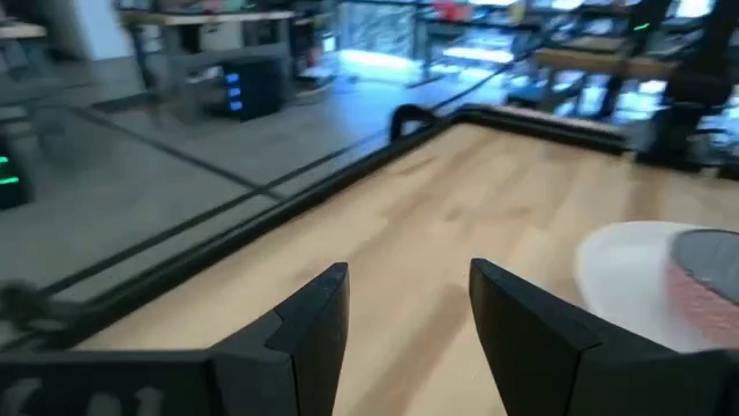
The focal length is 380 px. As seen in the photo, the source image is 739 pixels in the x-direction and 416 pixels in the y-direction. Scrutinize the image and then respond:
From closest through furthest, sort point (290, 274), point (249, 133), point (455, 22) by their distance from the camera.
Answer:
point (290, 274) → point (249, 133) → point (455, 22)

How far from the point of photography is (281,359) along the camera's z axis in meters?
0.055

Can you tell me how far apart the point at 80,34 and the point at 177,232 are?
3.759 metres

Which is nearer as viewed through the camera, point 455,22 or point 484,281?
point 484,281

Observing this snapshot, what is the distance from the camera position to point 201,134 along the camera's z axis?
9.645 feet

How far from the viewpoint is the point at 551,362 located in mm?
66

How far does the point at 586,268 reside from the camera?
34.8cm

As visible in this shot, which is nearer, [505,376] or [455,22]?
[505,376]

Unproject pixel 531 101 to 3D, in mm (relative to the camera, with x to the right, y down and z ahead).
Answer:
(1050, -741, 2468)

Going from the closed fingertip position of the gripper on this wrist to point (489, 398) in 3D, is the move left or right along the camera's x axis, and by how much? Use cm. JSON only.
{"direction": "right", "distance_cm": 6.8}

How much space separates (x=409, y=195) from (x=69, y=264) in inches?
68.02

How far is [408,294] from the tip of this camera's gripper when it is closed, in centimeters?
23.1

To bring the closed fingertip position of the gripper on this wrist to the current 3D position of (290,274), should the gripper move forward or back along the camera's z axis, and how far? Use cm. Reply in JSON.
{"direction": "forward", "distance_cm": 24.2}

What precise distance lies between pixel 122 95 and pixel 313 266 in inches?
163.30

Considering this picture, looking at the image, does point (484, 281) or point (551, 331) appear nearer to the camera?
point (551, 331)

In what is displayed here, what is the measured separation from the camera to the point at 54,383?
36 millimetres

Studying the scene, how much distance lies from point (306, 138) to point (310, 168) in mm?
570

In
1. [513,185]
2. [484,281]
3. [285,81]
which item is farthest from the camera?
[285,81]

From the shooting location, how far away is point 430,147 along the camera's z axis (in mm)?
643

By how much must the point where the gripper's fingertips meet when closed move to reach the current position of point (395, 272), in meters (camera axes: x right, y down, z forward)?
(0.011, 0.038, 0.250)

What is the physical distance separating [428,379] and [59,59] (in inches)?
234.45

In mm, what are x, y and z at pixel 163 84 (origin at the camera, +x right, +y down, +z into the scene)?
(-1904, -1160, 3362)

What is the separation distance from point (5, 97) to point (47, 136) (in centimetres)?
42.5

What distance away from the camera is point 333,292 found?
0.272ft

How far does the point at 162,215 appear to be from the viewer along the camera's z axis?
1912mm

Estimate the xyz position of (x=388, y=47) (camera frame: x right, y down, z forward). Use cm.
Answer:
(19.5, -212.3, 480.2)

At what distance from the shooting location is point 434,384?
257mm
